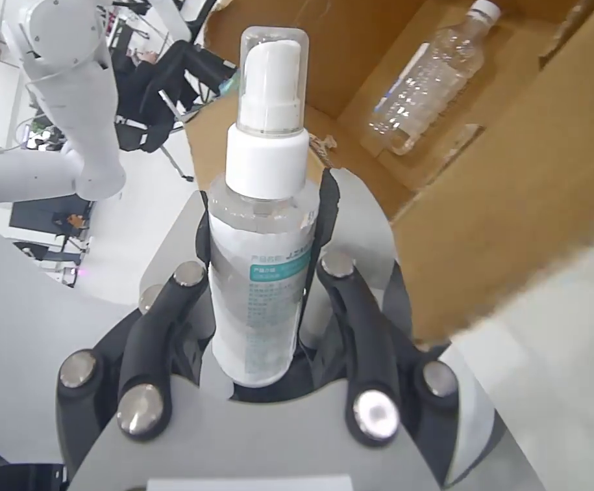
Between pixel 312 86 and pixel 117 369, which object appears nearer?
pixel 117 369

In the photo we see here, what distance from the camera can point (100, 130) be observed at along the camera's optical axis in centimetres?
45.5

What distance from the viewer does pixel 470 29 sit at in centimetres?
32.0

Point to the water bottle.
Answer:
[433, 74]

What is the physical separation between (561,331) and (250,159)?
0.32 metres

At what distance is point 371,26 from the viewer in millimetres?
405

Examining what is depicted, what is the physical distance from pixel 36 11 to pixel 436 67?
1.467 ft

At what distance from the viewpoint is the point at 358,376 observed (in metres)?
0.07

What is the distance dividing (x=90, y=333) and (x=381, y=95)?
51.5 centimetres

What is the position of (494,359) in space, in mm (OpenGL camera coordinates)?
(180, -105, -311)

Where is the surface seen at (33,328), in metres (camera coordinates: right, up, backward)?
(-0.285, -0.092, -0.315)

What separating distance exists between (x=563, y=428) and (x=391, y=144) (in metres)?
0.31

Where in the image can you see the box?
[543, 205]

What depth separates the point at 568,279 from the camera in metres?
0.28

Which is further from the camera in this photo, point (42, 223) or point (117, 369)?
point (42, 223)

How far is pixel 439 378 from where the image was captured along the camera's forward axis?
0.08 metres

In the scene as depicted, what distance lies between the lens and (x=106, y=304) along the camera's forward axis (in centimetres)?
44.3

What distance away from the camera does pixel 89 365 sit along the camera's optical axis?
0.218 feet
